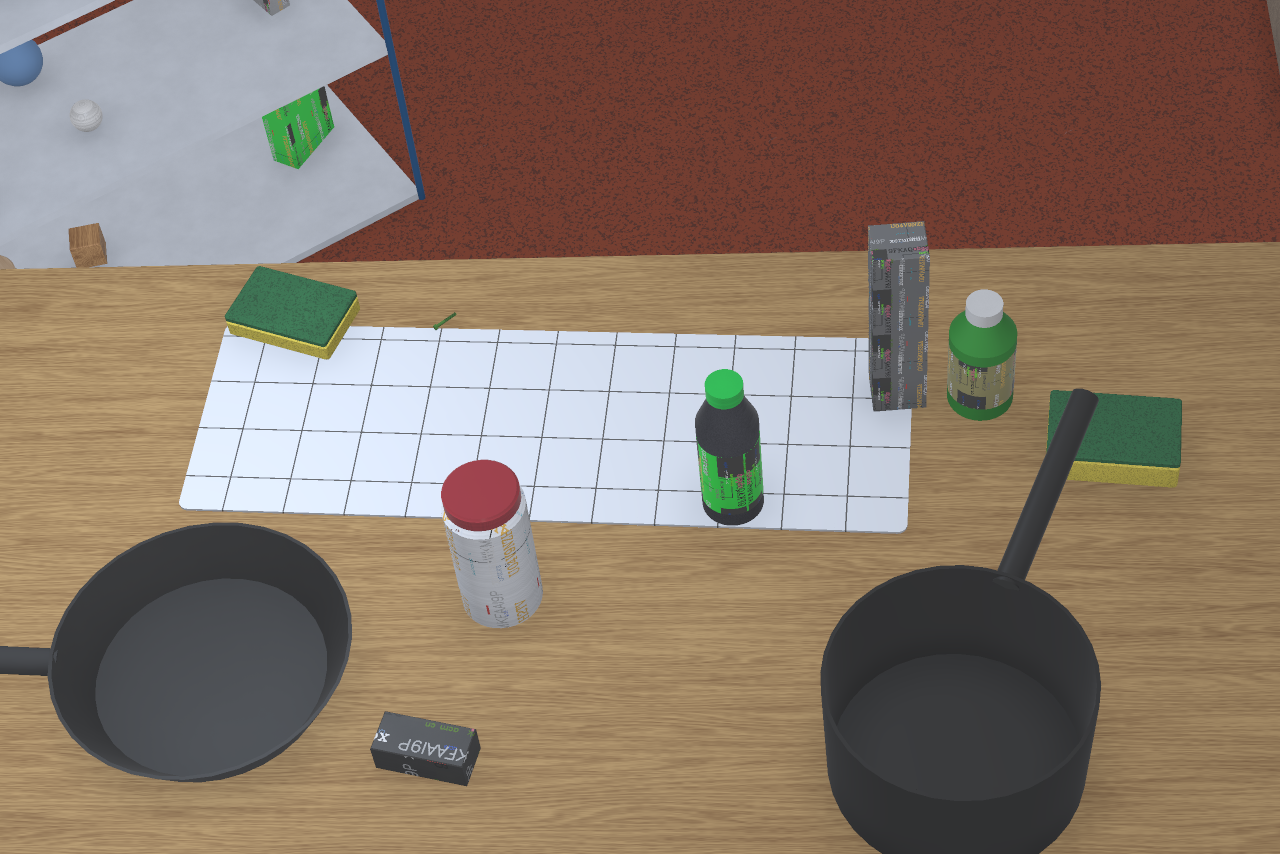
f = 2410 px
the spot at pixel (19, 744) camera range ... 6.2 ft.
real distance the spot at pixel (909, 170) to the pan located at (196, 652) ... 5.1 ft.
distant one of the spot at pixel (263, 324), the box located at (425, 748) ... The spot at pixel (263, 324).
